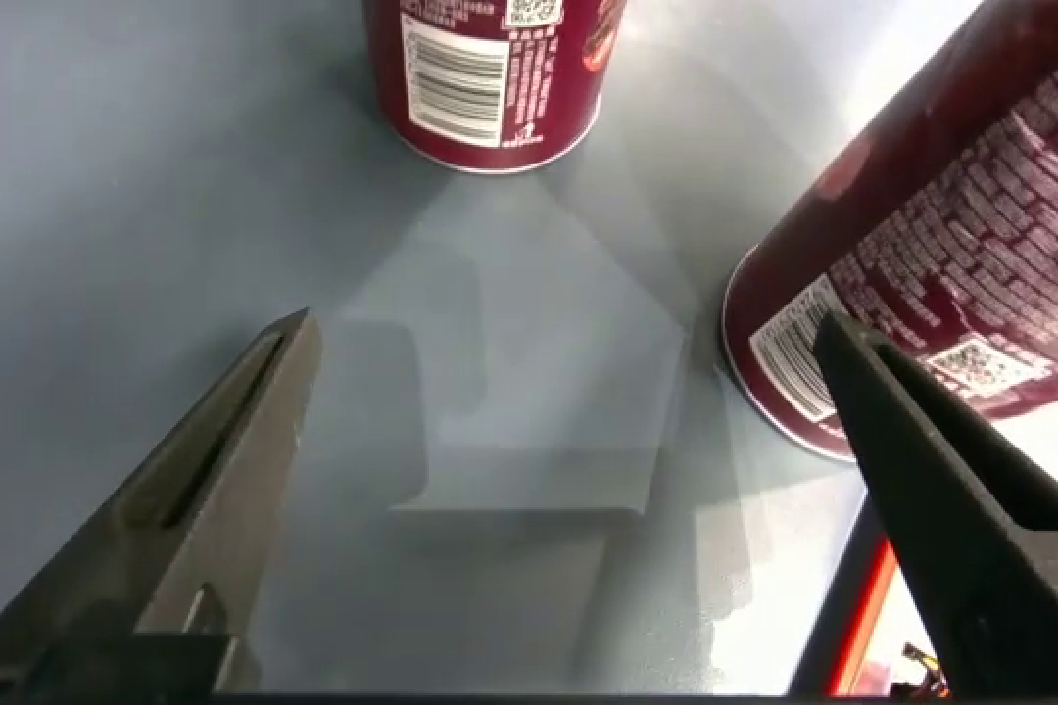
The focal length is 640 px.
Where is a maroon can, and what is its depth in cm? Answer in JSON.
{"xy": [488, 65], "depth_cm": 14.6}
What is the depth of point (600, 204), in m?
0.178
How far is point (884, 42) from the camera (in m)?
0.209
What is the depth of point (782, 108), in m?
0.196
